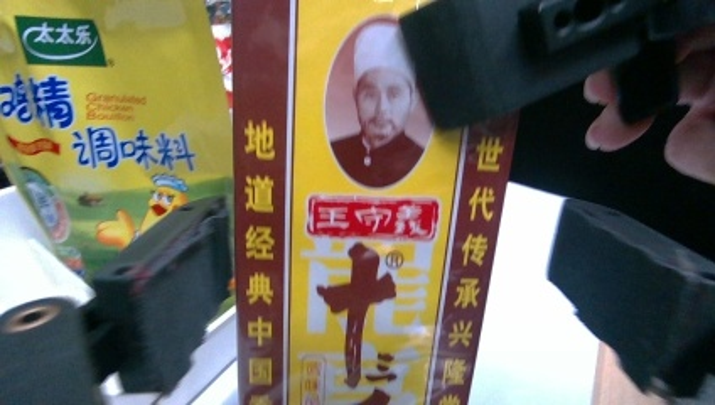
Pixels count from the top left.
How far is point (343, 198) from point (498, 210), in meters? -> 0.04 m or so.
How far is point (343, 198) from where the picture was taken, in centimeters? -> 8 cm or so.
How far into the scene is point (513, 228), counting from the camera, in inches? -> Looks like 15 in.
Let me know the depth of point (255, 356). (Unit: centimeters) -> 8 cm from the camera.
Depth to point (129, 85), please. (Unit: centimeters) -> Estimated at 16 cm.
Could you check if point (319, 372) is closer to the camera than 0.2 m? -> Yes.
